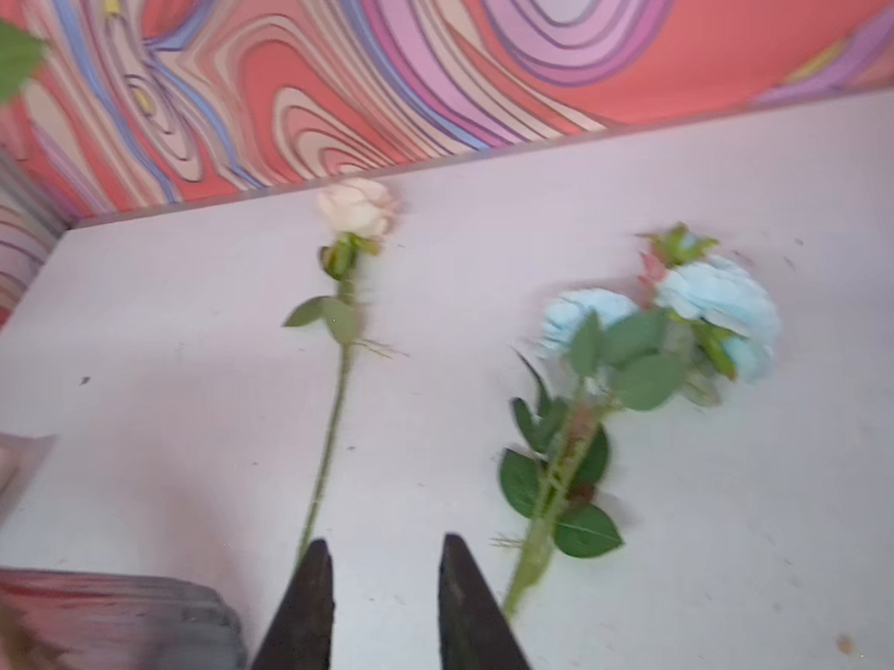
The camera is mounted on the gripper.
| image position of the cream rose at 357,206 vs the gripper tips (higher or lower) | higher |
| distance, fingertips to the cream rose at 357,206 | 0.402 m |
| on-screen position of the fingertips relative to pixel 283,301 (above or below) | below |
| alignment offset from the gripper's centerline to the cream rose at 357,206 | 0.013 m left / 0.077 m down |
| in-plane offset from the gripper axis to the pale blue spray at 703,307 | 0.197 m right / 0.065 m down |
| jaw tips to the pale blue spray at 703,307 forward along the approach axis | 0.196 m |
